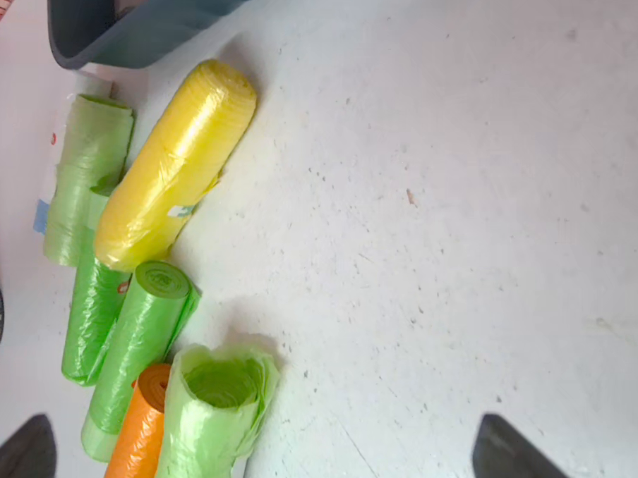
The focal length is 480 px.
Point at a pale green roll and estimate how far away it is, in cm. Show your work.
Pixel: (100, 120)
Edge pixels: (70, 265), (105, 98)
Size in the image = √((105 - 70)² + (265 - 98)²) = 171 px
Physical size ≈ 13.9 cm
Distance = focal length × physical size / size in the image = 480 × 13.9 / 171 = 39.0 cm
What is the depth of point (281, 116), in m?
0.30
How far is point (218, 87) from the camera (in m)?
0.29
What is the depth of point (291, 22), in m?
0.30
